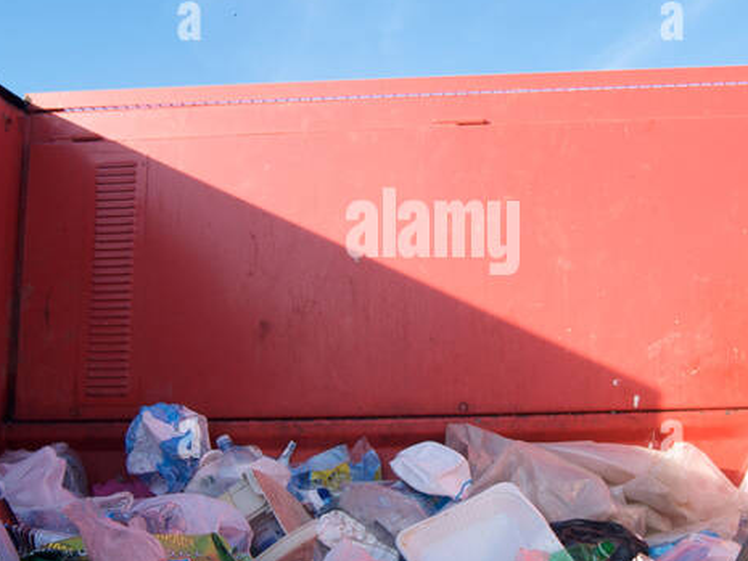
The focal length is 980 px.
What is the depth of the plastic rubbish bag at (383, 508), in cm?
328.3
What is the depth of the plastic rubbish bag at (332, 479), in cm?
350.2
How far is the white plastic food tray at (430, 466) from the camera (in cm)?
344.1
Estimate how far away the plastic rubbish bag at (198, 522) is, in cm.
294.3
